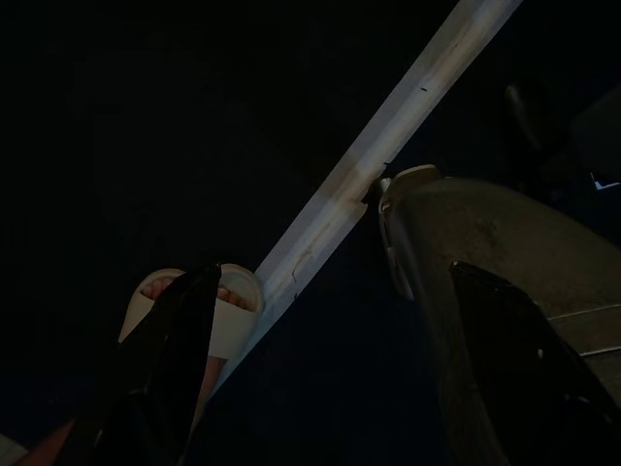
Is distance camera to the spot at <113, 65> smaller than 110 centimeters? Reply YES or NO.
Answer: YES
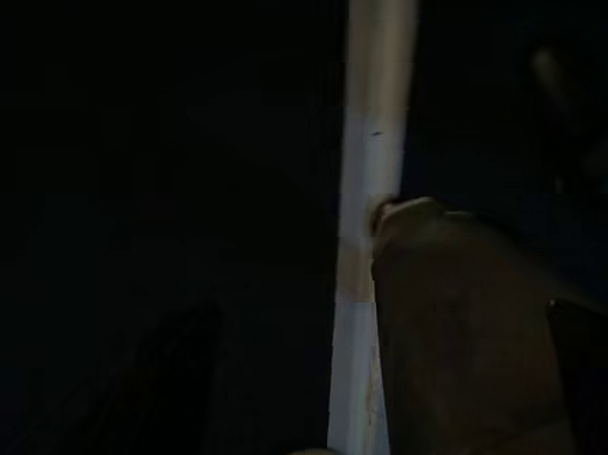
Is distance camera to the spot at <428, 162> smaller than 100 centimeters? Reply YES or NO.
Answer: YES
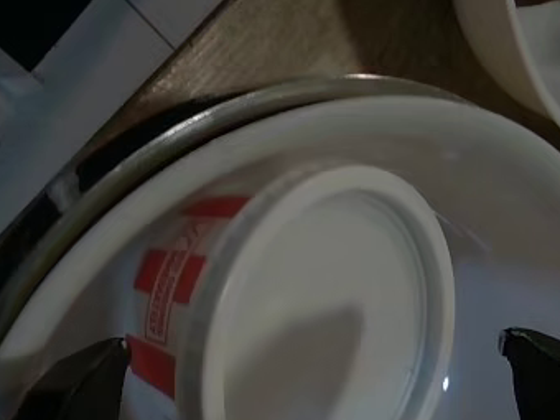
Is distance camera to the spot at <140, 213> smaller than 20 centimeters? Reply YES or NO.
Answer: YES
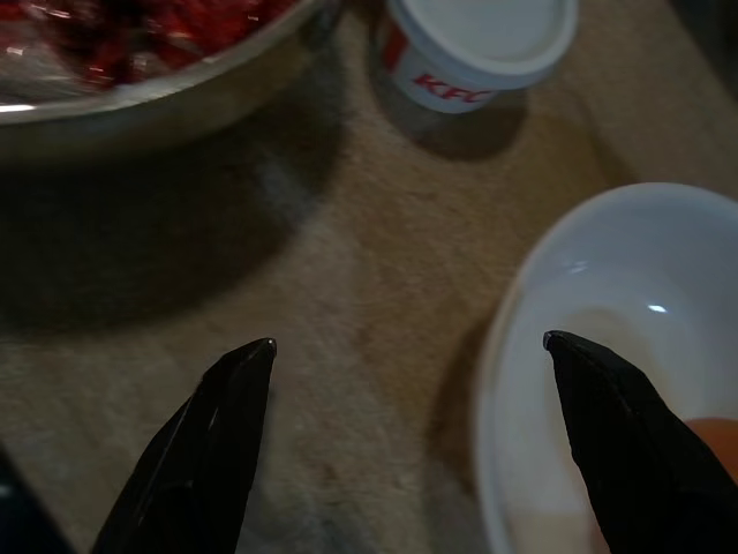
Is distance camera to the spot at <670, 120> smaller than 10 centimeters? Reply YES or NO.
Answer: NO
